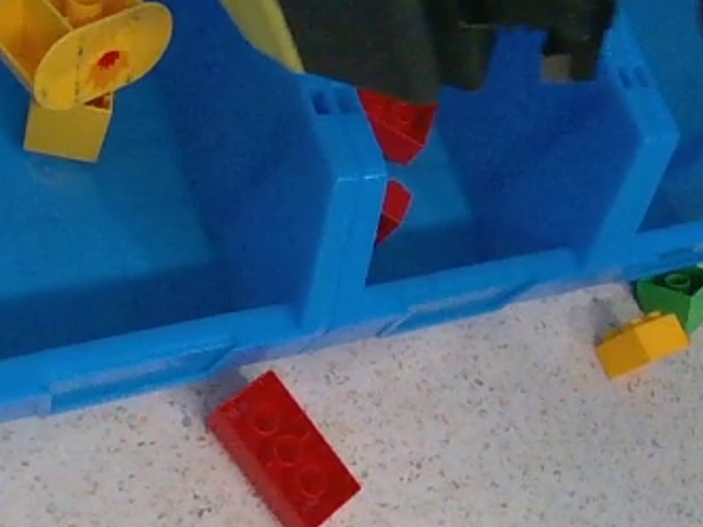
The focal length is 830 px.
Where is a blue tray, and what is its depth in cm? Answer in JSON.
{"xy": [58, 285], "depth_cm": 35.1}
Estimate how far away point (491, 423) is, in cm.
41.1
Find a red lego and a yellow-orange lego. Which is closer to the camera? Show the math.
Red lego: at (266, 432), depth ≈ 34.5 cm
Yellow-orange lego: at (657, 336), depth ≈ 42.8 cm
Depths: 34.5 < 42.8
Closer: red lego
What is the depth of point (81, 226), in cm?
36.2
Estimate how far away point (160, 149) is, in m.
0.387
